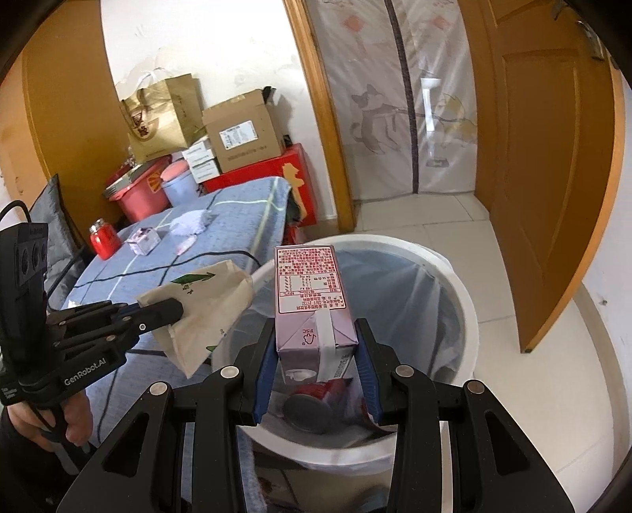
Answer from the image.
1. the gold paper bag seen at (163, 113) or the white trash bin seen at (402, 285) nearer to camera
The white trash bin is nearer.
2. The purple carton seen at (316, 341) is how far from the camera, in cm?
It's 10.3 centimetres away.
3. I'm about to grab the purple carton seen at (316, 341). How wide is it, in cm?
It measures about 3.5 centimetres.
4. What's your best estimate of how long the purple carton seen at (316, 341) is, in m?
Maybe 0.078 metres.
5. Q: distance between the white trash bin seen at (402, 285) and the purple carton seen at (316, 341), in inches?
I'd say 7.6 inches.
